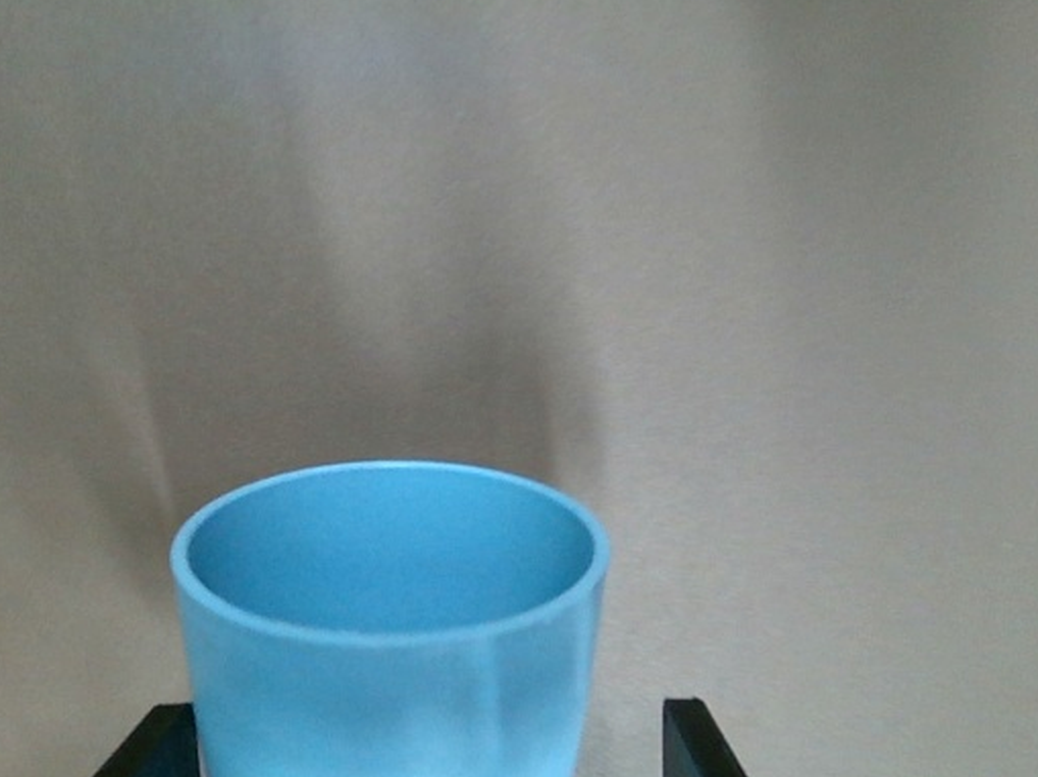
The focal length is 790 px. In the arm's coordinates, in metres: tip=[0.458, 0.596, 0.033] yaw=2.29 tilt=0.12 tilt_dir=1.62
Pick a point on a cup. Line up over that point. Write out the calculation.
Cup: at (388, 720)
Spot straight below the gripper: (432, 714)
Gap right in the image ≈ -0.008 m
Gap up in the image ≈ 0.024 m
Image right, in the arm's axes = (cos(yaw), sin(yaw)) = (cos(2.29), sin(2.29)) = (-0.659, 0.752)
Image up, in the arm's axes = (-sin(yaw), cos(yaw)) = (-0.752, -0.659)
Move = gap right × image right + gap up × image up = -0.008 × (-0.659, 0.752) + 0.024 × (-0.752, -0.659) = (-0.013, -0.022) m
Goal = tip + move = (0.458, 0.596) + (-0.013, -0.022) = (0.445, 0.574) m
Distance to move = √((-0.013)² + (-0.022)²) = 0.026 m
Lined up already (within 0.02 m)? 0.026 ≥ 0.02, so no
